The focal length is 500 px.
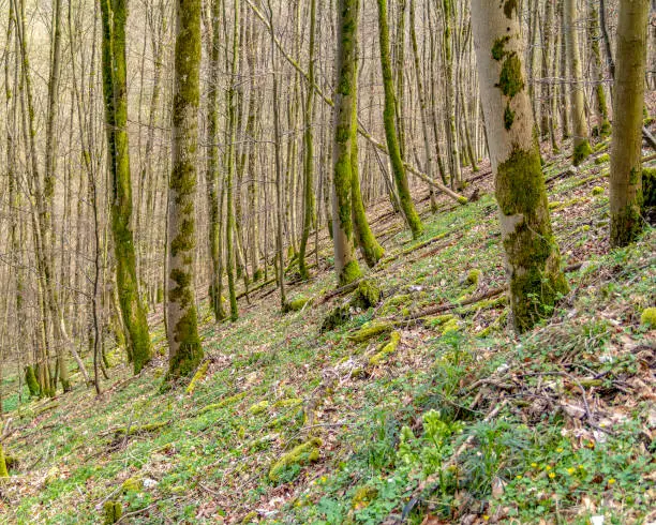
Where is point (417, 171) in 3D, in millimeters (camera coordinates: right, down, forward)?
(2524, -2555, 14141)

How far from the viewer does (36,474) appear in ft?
23.9

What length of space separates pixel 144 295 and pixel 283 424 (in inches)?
994

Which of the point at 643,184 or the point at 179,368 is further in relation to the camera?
the point at 179,368

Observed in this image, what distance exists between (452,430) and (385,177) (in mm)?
10719

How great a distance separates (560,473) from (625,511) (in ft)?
1.17

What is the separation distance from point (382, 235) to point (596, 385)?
1351cm

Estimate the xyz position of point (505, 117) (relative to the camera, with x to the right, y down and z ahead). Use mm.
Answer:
(1424, -1166, 4023)

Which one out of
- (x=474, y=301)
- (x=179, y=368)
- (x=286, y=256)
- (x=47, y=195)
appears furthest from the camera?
(x=286, y=256)

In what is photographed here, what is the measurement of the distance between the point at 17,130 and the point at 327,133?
12.6 m

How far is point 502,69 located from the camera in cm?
396

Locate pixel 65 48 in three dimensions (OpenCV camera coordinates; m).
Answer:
(-8.81, -7.18, 16.84)

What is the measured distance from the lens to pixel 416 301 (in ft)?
25.0

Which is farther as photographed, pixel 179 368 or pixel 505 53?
pixel 179 368

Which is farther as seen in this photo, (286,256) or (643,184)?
(286,256)

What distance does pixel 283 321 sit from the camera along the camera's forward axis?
11570 mm

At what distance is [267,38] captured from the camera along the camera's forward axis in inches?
722

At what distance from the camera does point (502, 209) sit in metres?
4.27

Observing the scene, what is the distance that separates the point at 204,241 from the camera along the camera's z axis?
31.5 metres

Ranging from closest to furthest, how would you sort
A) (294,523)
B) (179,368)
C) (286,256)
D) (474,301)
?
(294,523) < (474,301) < (179,368) < (286,256)

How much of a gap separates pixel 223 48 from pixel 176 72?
21.5ft

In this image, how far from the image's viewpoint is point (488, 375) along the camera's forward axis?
3.73 meters

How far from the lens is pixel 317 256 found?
1702 centimetres
